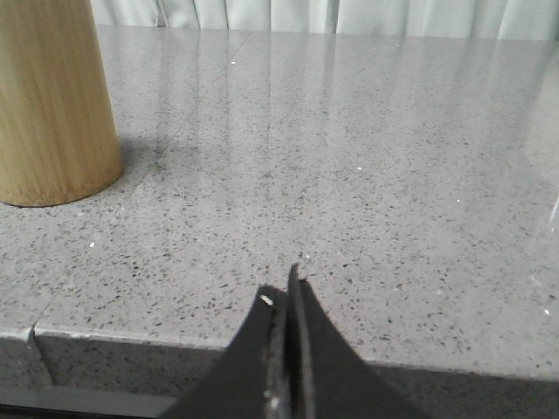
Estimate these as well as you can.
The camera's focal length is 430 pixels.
depth from camera for the taller tan bamboo cylinder
A: 24.6 centimeters
B: 34.7 centimeters
A

How far to the left or right of where the gripper is pointing is the taller tan bamboo cylinder?
A: 12.8 centimeters to the right
B: 12.8 centimeters to the left
B

